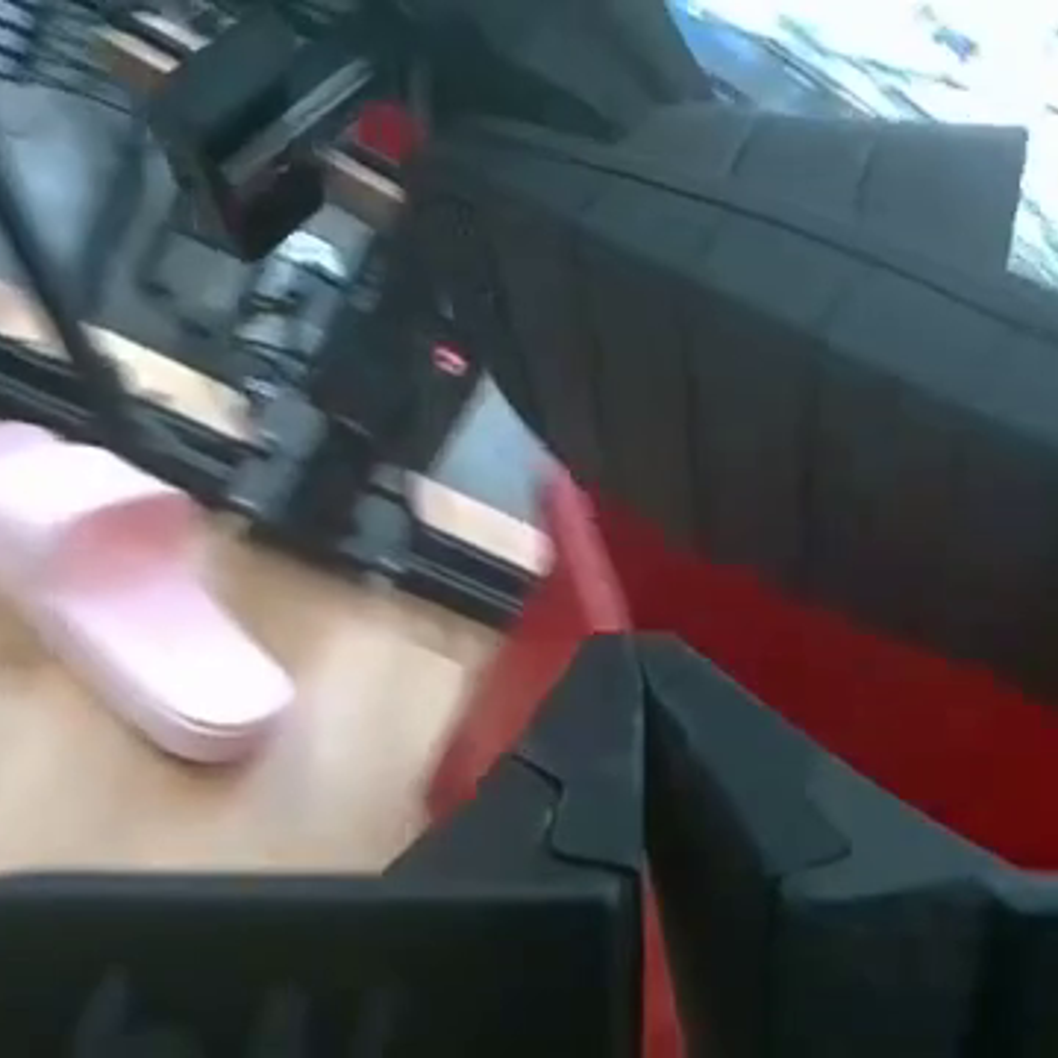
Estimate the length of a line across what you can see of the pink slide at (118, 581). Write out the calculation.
True size ~ 10.8 cm
Opposite edges: (53, 651), (193, 504)
Apparent size = sqrt((193 - 53)**2 + (651 - 504)**2) = 203 px
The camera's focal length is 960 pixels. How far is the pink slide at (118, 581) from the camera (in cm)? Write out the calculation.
Distance from the camera = focal length * true size / apparent size = 960 * 10.8 / 203 = 51.1 cm
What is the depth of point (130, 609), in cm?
49.5
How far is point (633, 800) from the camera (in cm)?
6.9
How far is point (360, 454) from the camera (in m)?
0.66
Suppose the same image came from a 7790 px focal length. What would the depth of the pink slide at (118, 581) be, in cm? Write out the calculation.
Distance from the camera = focal length * true size / apparent size = 7790 * 10.8 / 203 = 414.4 cm
